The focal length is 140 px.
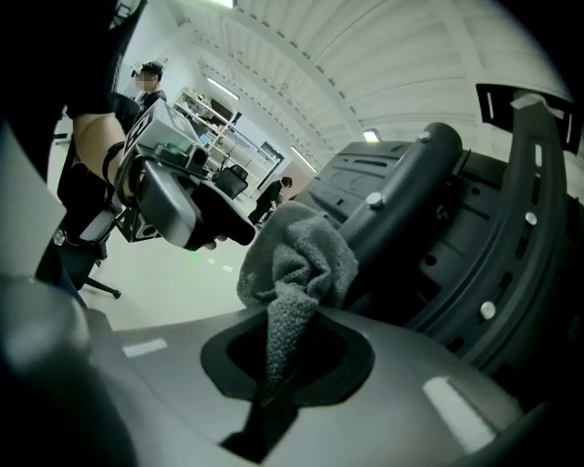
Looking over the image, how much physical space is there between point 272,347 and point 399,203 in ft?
0.445

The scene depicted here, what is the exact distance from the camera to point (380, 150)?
0.342 metres

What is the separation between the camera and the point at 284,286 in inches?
3.87

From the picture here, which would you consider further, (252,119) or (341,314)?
(252,119)

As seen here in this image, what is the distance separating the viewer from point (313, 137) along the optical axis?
300.1 cm

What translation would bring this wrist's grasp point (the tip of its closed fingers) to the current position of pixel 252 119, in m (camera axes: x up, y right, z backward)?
(3.667, -1.264, -3.430)

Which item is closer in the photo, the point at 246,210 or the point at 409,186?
the point at 409,186

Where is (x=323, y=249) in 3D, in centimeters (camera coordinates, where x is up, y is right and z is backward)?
(-1.3, 2.5, -10.8)

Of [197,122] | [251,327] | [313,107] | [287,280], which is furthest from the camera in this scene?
[197,122]

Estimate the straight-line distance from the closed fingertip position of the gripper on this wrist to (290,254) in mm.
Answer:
36

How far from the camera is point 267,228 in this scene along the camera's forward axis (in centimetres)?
11.7

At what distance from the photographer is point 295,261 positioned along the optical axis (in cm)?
10.5

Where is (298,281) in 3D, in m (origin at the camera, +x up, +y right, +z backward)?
(-0.037, 0.005, -0.102)

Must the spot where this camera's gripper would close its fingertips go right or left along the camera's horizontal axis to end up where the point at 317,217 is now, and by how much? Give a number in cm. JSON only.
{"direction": "right", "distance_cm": 2.7}

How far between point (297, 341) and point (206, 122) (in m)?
5.304

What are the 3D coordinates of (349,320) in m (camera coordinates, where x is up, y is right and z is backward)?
(-0.049, 0.032, -0.067)

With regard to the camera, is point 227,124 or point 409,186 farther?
point 227,124

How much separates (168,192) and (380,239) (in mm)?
156

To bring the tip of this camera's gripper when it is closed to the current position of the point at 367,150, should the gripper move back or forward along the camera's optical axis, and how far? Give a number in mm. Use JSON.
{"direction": "forward", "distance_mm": 285}

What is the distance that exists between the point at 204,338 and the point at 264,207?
115.22 inches

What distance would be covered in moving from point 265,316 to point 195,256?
1.880m

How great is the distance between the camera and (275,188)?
2734 mm

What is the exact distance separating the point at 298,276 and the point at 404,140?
224.8cm

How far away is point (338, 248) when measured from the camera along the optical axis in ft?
0.360

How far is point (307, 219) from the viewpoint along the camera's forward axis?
4.43 inches

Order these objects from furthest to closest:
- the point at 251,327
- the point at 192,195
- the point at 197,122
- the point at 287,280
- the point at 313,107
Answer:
the point at 197,122, the point at 313,107, the point at 192,195, the point at 287,280, the point at 251,327

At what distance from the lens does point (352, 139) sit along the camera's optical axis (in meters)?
2.101
